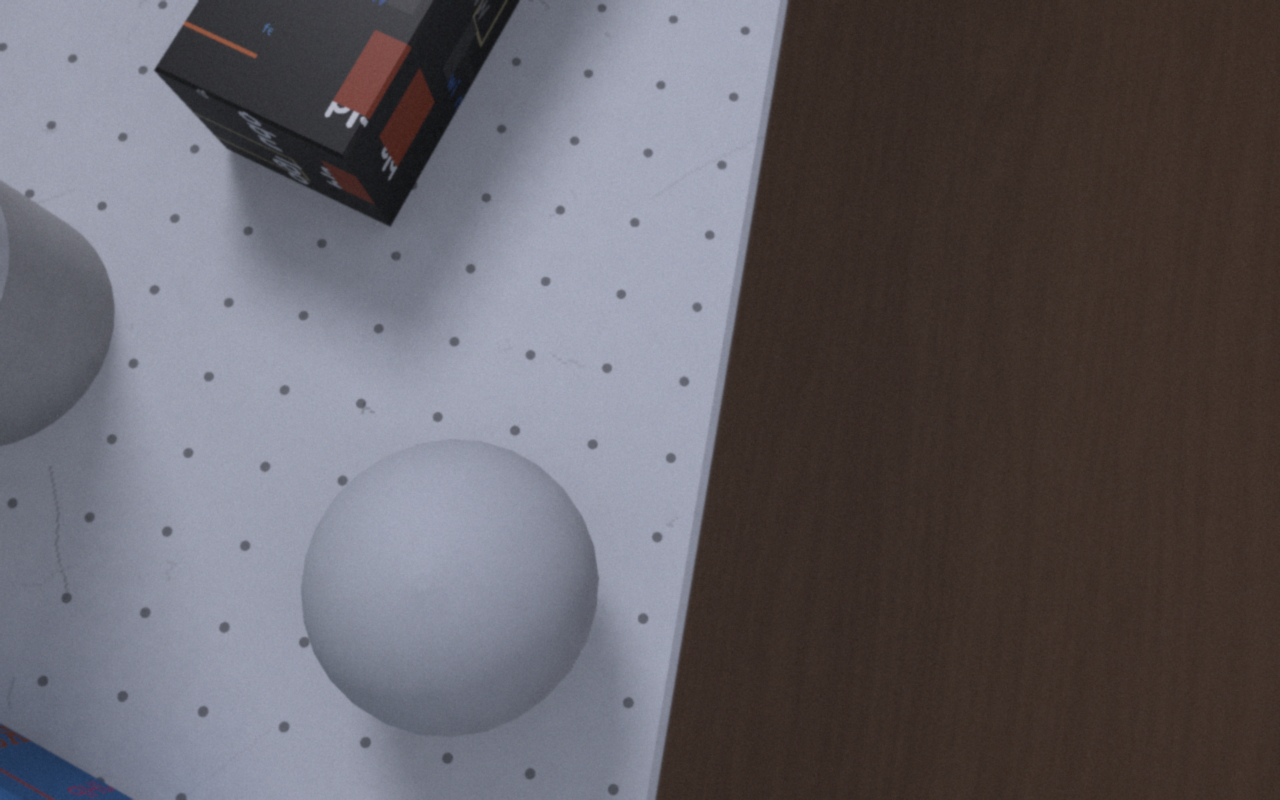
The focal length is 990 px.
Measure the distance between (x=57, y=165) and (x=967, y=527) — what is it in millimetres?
1024

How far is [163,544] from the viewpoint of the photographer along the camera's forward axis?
0.225 m

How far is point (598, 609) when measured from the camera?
22.2cm

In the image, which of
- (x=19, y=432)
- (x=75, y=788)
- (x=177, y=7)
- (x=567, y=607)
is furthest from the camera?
(x=177, y=7)

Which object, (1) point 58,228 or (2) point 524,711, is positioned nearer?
(2) point 524,711

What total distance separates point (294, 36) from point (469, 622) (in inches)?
5.03

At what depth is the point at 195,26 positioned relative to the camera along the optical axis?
20.8cm

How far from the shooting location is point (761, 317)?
3.800ft

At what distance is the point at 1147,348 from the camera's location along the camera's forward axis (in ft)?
3.768

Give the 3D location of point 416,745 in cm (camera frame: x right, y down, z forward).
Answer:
(-4.9, 7.5, 21.6)

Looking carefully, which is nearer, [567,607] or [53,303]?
[567,607]

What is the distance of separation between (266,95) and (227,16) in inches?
0.80

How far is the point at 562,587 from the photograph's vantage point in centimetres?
17.8

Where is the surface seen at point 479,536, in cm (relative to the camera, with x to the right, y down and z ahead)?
(-2.8, 2.4, 17.1)

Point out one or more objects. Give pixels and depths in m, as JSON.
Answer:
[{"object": "ball", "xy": [449, 588], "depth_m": 0.167}]

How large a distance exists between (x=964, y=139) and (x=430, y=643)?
3.850ft

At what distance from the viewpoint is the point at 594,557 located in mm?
193

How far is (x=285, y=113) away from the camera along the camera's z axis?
20.4 cm
